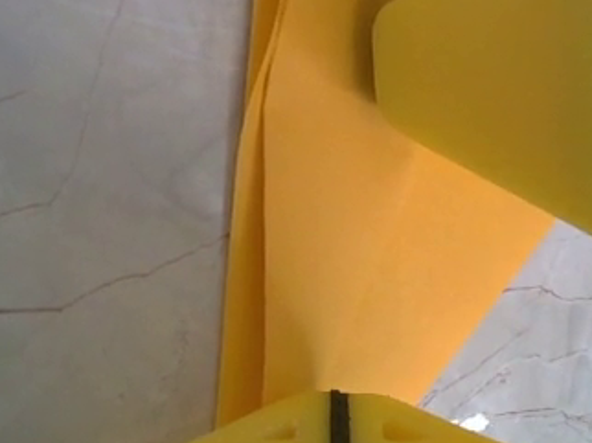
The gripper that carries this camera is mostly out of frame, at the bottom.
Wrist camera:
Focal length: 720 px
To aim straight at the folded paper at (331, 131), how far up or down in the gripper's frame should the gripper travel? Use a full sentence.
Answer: To bring the jaws onto the folded paper at (331, 131) vertically in the wrist view, the gripper should travel 3.5 cm up.
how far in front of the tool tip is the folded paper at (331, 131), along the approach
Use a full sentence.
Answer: Along the tool axis, the folded paper at (331, 131) sits beyond the tool tip by 1.7 cm.
